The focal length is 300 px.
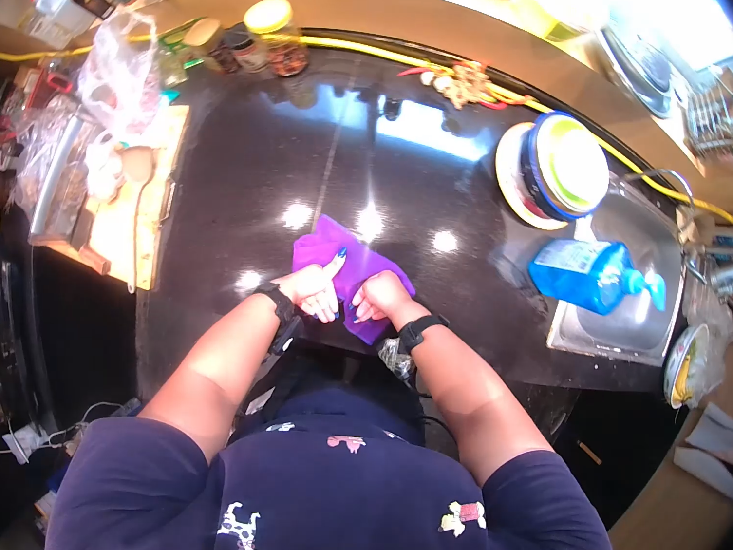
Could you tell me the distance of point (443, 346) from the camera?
0.369m

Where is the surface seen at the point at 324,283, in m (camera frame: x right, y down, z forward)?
(-0.066, 0.013, 0.471)

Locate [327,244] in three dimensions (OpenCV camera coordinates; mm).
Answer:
(-65, -51, 494)

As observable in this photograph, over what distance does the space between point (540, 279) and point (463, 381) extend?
0.966ft

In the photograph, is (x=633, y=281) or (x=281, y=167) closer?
(x=633, y=281)

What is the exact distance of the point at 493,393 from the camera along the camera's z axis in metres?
0.301

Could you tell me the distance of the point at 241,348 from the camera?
31.0cm

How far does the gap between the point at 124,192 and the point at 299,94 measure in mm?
446

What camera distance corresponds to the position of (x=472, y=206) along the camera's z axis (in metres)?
0.528

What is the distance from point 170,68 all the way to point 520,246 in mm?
817

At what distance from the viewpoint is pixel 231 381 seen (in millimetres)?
289

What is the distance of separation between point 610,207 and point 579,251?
0.480 m

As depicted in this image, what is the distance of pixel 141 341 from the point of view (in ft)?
4.193

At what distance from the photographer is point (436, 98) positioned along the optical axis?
0.498 m

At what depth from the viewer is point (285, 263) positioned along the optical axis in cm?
53.2

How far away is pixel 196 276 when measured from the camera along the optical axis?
533mm

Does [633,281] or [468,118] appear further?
[468,118]

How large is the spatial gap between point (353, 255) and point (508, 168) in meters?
0.319

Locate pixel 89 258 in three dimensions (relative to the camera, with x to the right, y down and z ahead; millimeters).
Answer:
(-629, -41, 462)

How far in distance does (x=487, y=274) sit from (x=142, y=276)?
694mm
